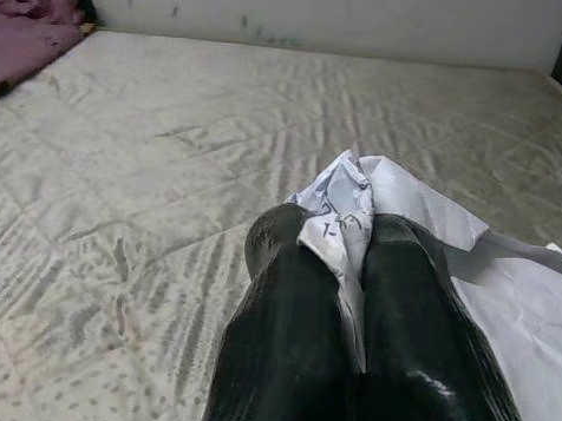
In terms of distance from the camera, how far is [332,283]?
67mm

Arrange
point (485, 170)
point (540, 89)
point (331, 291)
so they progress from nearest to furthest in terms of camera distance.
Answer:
point (331, 291) < point (485, 170) < point (540, 89)

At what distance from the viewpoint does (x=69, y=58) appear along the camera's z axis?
3.601 ft

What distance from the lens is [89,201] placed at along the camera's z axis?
27.16 inches

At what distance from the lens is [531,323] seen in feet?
0.336

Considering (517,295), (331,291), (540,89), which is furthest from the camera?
(540,89)

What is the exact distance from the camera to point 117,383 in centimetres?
46.6

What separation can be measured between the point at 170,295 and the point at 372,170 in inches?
19.49

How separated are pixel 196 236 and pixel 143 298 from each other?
121 mm

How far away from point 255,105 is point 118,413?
0.667m

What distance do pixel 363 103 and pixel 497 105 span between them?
31.7 cm

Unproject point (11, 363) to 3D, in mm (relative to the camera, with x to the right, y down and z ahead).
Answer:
(-262, 149, 478)

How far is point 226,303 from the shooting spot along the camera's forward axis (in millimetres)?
555

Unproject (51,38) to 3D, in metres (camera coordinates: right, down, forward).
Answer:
(-0.526, -0.395, 1.112)

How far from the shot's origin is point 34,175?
0.732 m

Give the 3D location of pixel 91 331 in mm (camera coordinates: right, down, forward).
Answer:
(-199, 128, 512)

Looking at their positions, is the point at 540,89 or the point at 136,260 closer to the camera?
the point at 136,260

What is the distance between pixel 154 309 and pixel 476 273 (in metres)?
0.478

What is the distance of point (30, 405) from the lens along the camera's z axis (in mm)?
445

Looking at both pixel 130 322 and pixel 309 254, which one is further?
pixel 130 322

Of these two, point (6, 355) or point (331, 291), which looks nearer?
point (331, 291)

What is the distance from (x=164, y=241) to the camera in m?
0.633

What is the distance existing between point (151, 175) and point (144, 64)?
464 mm
